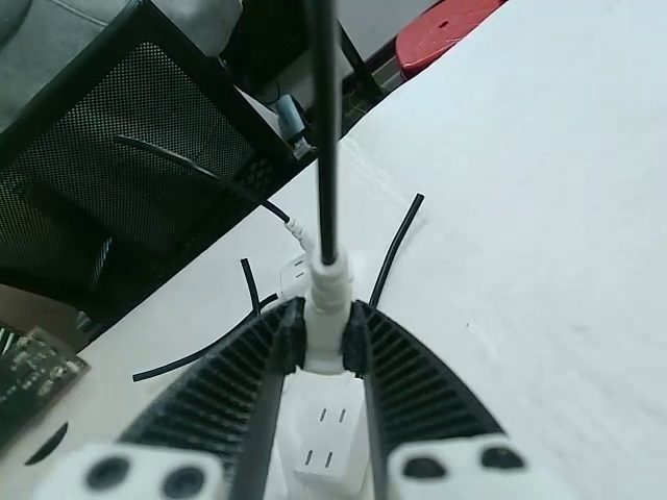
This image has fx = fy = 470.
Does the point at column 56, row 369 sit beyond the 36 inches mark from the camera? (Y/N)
N
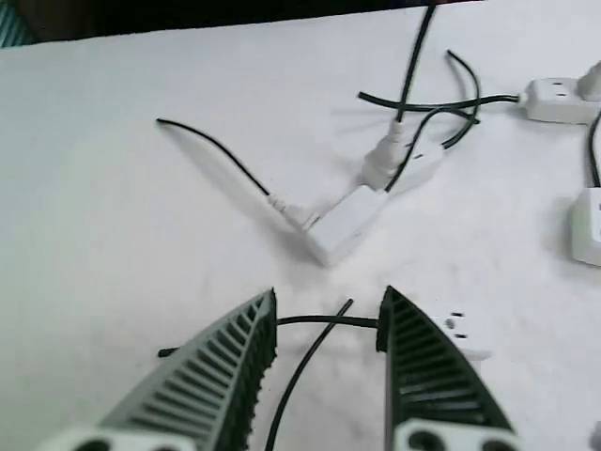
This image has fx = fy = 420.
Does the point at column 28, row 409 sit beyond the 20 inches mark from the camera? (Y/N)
N
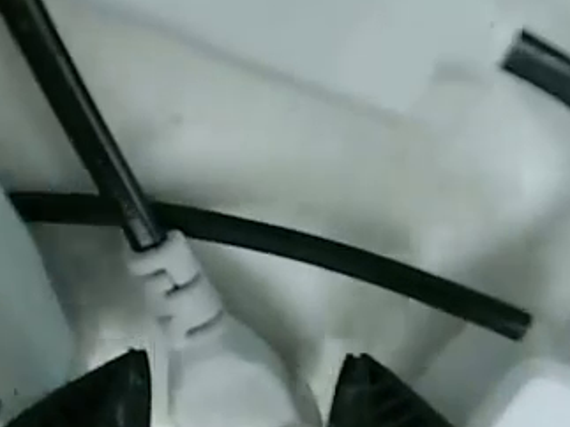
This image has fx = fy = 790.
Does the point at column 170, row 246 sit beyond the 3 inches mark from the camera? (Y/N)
Y
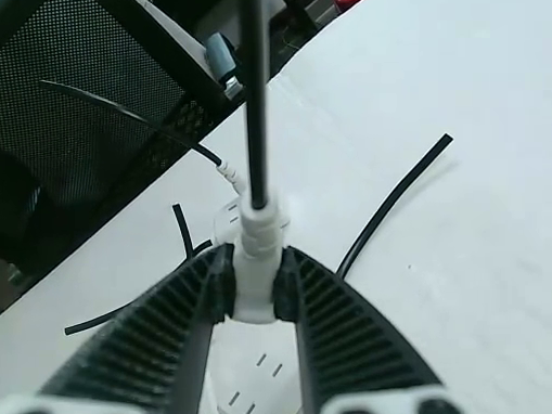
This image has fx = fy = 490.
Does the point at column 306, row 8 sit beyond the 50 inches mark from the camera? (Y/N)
Y
